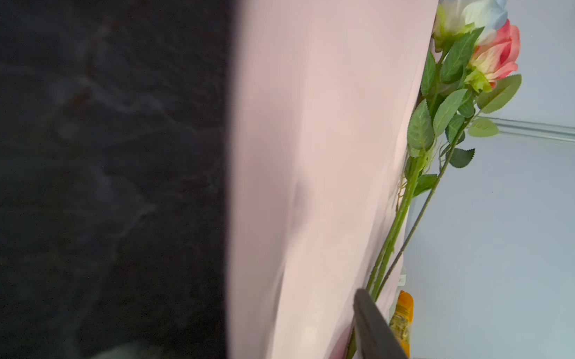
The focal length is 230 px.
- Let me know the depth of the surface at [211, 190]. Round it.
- approximately 3 inches
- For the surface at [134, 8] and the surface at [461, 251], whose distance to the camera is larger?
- the surface at [461, 251]
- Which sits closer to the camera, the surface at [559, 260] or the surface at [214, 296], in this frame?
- the surface at [214, 296]
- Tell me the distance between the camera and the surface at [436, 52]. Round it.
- approximately 10 inches
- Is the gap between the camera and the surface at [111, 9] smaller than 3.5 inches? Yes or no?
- yes
